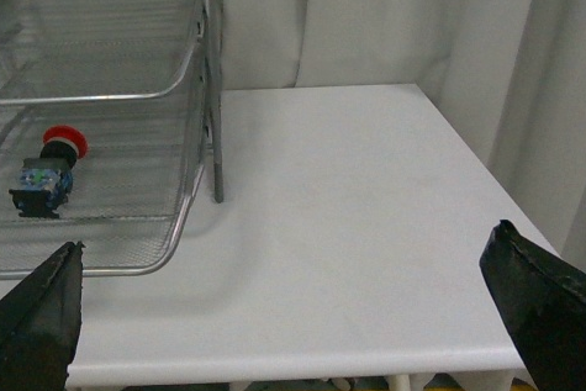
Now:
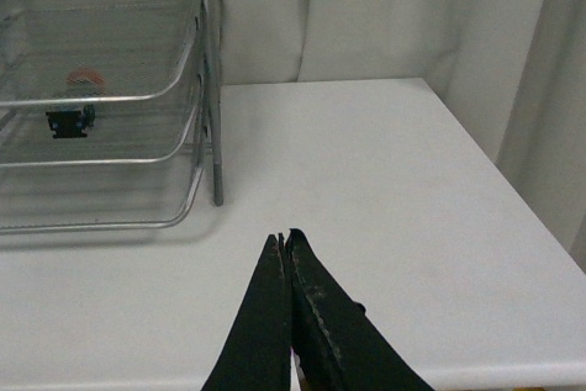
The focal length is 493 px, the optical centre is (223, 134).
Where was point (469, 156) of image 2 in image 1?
[460, 156]
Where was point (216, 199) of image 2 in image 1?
[217, 196]
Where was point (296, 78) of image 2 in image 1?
[294, 84]
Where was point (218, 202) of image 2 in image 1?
[219, 199]
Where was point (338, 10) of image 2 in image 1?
[334, 17]
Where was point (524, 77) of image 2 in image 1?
[514, 81]
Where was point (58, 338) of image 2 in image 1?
hidden
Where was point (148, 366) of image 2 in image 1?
[152, 349]
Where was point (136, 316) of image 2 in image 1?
[140, 303]
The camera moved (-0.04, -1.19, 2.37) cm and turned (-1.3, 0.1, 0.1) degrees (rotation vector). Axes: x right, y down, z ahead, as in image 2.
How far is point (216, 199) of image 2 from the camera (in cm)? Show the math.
Same point in image 1: (217, 196)
Lens distortion: small
With the camera's turn undone = (217, 196) rotated by (1.3, -0.1, -0.1) degrees = (216, 185)
Shift in y = 185 - 199 = -14 px
Pixels from centre = 185 - 134 = 51 px
Depth = (focal length * move down - pixels from centre * move ahead) / shift = (493 * (-1.19) - 51 * 2.37) / (-14) = (-586.67 - 120.87) / (-14) = -707.54 / (-14) = 50.5 cm
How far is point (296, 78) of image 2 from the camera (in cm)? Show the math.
Same point in image 1: (294, 84)
Lens distortion: small
With the camera's turn undone = (294, 84) rotated by (1.3, -0.1, -0.1) degrees = (293, 73)
Shift in y = 73 - 78 = -5 px, too small to triangulate
Estimated depth ≈ 73.0 cm
